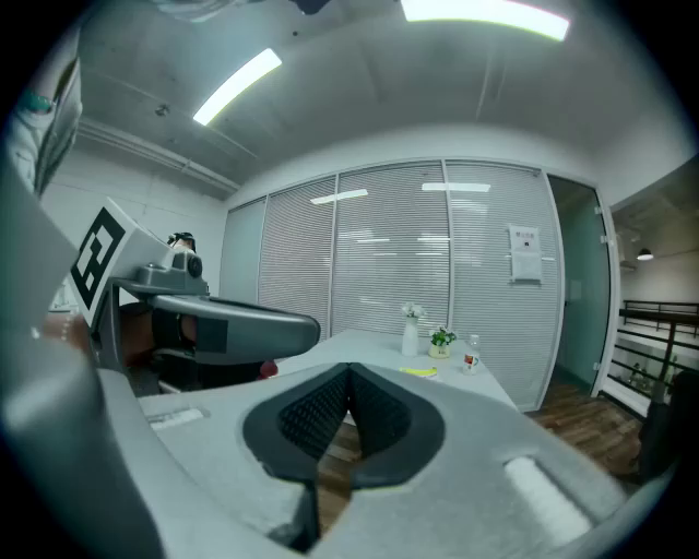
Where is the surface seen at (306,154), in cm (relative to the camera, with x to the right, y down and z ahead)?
(-62.1, -174.1, 194.5)

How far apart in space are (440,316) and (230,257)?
3.084m

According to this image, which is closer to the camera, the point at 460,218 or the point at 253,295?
the point at 460,218

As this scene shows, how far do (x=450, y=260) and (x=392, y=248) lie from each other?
0.526 metres

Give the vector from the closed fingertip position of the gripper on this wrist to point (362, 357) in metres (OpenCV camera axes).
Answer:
(0.072, 0.402, 0.793)

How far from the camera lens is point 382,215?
154.1 centimetres

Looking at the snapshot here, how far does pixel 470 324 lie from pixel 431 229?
898 millimetres

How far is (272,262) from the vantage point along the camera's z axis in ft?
6.627

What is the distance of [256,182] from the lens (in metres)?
2.294

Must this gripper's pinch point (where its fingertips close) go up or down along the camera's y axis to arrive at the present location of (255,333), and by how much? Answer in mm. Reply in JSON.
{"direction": "up", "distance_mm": 24}

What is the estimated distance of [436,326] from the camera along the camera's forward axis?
1.311 metres

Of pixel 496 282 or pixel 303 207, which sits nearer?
pixel 496 282

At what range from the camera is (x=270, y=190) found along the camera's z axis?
213.3cm

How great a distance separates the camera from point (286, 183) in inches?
79.63

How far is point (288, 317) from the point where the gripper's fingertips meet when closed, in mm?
44

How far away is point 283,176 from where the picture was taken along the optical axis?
2.061 m

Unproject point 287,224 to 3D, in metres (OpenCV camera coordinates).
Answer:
(-0.801, -0.694, 1.966)

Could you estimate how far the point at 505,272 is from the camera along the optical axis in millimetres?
1112

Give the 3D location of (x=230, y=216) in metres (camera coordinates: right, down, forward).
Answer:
(-2.185, -1.136, 2.520)

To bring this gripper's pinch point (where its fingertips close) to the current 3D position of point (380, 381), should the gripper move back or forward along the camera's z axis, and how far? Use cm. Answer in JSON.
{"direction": "back", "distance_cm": 2.5}

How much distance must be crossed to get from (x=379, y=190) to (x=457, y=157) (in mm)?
870

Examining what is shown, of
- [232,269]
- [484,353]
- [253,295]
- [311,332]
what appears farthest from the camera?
[232,269]

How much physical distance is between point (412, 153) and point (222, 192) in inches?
132.72

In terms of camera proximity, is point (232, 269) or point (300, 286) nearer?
point (300, 286)

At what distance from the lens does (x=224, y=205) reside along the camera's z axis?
2.604 metres

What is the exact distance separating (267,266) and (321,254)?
856 millimetres

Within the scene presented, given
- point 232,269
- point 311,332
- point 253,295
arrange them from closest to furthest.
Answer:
point 311,332, point 253,295, point 232,269
